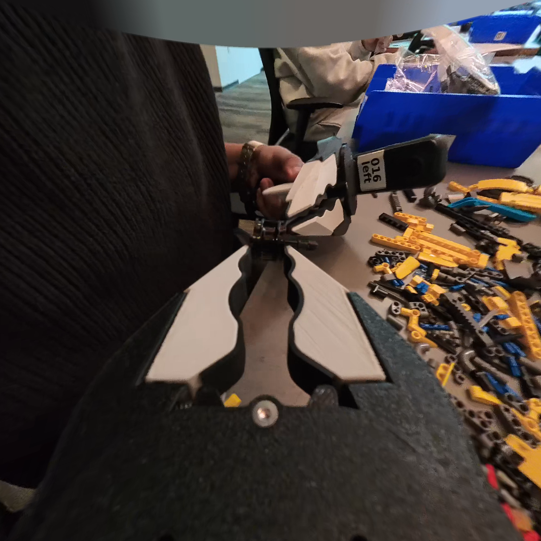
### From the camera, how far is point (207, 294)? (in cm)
Approximately 9 centimetres

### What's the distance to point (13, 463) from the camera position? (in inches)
Approximately 8 inches

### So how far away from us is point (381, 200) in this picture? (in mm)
Approximately 351 millimetres

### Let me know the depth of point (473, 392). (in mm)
Approximately 174 millimetres

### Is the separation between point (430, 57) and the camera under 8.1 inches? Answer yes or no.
No

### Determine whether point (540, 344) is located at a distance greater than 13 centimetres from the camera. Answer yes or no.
Yes

